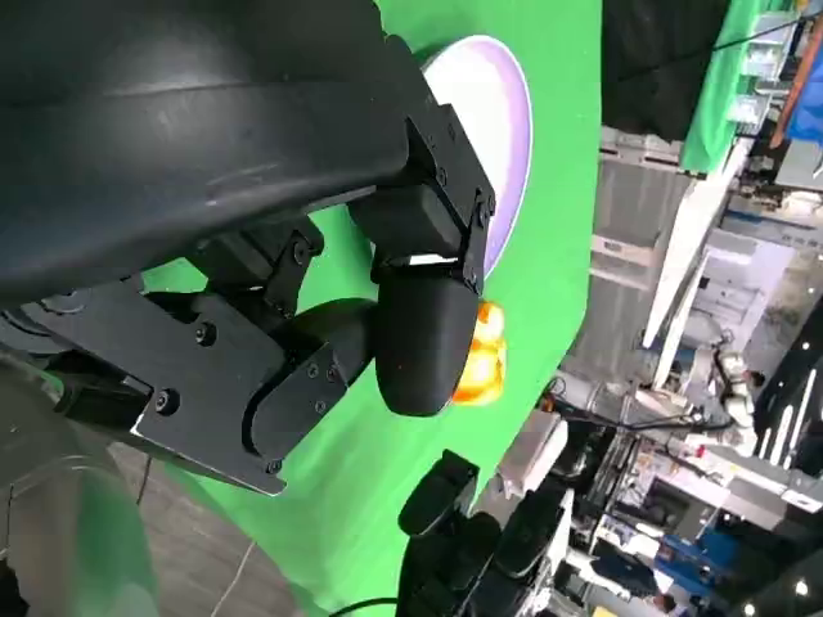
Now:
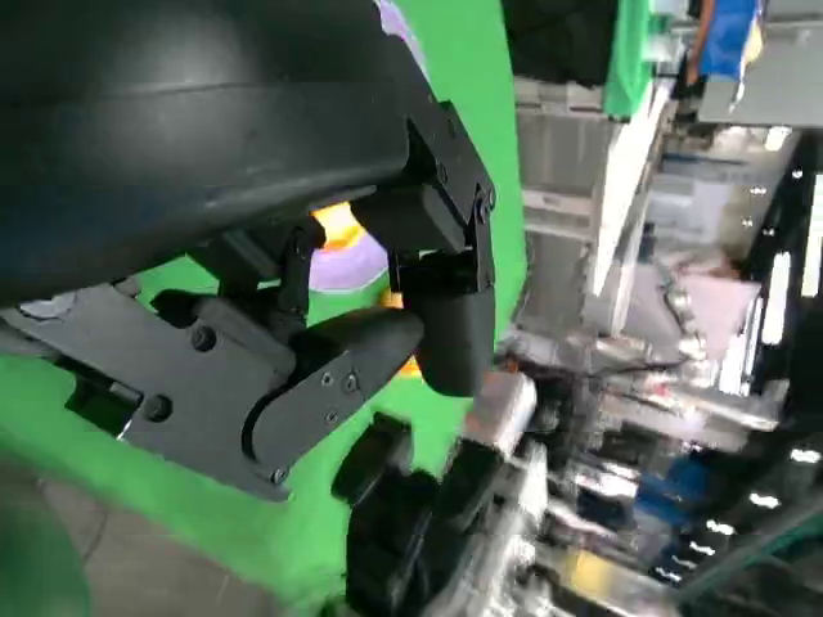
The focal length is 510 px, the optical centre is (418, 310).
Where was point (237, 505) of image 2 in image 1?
[303, 513]
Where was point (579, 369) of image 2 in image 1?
[614, 417]
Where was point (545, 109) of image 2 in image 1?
[620, 157]
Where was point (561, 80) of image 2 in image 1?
[640, 130]
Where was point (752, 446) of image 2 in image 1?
[788, 525]
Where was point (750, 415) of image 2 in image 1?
[791, 492]
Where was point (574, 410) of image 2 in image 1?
[604, 459]
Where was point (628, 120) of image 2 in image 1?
[704, 176]
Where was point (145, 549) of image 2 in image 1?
[170, 535]
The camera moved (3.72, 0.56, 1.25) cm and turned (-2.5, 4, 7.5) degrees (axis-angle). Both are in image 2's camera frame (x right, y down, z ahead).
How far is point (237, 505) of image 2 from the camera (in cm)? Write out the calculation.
In image 1: (303, 513)
Lens distortion: small
With the camera's turn undone = (303, 513) rotated by (2.5, -4, -7.5) degrees = (294, 506)
Shift in x = 294 − 237 = 57 px
Pixels from centre = 294 − 418 = -124 px
Depth = (focal length × move right − pixels from centre × move ahead) / shift = (510 × 3.72 − (-124) × 1.25) / 57 = (1897.2 − (-155)) / 57 = 2052.2 / 57 = 36.0 cm
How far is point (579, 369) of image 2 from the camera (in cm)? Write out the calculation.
In image 1: (614, 417)
Lens distortion: small
With the camera's turn undone = (614, 417) rotated by (2.5, -4, -7.5) degrees = (583, 368)
Shift in x = 583 − 579 = 4 px, too small to triangulate
Estimated depth ≈ 301.2 cm
